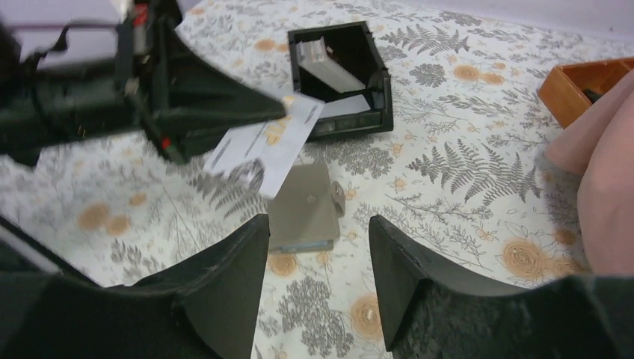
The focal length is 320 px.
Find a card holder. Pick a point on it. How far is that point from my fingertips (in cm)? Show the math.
Where the fingertips would meet: pixel (318, 223), depth ≈ 14.9 cm
Card holder: pixel (302, 209), depth ≈ 36.4 cm
Ahead = object depth - fingertip depth = 36.4 - 14.9 = 21.5 cm
Right of the fingertips ≈ -1.9 cm
Down from the fingertips ≈ 1.2 cm
Straight-line distance = √(ahead² + right² + down²) = √(21.5² + (-1.9)² + 1.2²) = 21.6 cm
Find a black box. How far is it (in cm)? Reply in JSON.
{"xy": [377, 83], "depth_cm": 43.2}
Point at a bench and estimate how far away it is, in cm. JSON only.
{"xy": [463, 171], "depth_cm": 40.4}
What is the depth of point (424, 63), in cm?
53.6
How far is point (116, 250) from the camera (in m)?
0.37
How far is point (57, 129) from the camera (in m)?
0.22
